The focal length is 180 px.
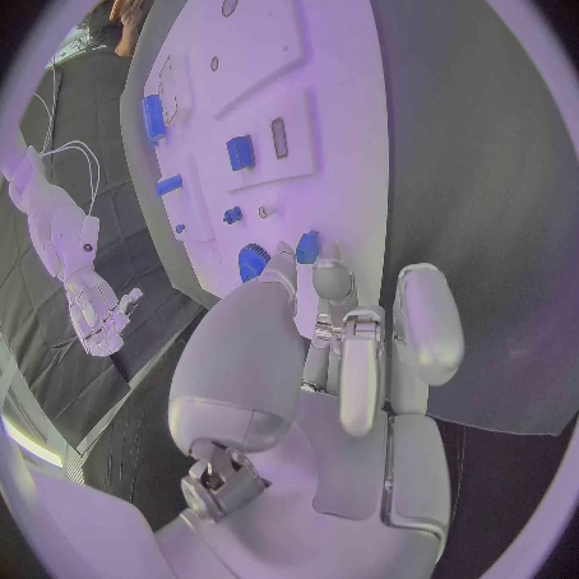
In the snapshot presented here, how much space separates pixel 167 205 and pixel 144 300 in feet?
3.058

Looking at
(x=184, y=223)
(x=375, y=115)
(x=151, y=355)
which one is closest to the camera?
(x=375, y=115)

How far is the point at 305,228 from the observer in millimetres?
149

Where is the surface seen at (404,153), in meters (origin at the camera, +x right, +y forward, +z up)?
(0.073, 0.083, 0.071)

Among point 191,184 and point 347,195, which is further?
point 191,184

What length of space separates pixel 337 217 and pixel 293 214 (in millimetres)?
41

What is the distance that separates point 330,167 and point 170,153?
0.277 metres

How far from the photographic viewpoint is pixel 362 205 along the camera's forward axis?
11.1 centimetres

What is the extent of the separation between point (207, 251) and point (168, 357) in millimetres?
971

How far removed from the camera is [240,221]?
194 mm

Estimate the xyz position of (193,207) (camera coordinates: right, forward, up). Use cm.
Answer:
(-13.9, 21.8, 9.5)

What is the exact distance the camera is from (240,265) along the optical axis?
207 mm

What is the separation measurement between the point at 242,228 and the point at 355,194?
0.135 metres

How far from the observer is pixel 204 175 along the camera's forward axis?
19.1 centimetres

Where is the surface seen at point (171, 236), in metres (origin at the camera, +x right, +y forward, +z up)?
(-0.301, 0.376, 0.108)

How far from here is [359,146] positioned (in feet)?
0.305

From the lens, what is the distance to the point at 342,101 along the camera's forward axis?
83mm

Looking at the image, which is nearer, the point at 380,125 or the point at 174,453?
the point at 380,125

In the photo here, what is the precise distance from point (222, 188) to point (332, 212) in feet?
0.427

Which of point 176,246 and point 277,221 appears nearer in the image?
point 277,221

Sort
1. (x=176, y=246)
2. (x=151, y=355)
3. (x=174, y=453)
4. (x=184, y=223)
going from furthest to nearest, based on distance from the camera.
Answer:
(x=151, y=355), (x=174, y=453), (x=176, y=246), (x=184, y=223)

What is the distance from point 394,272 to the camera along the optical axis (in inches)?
4.85

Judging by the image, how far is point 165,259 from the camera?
0.514m
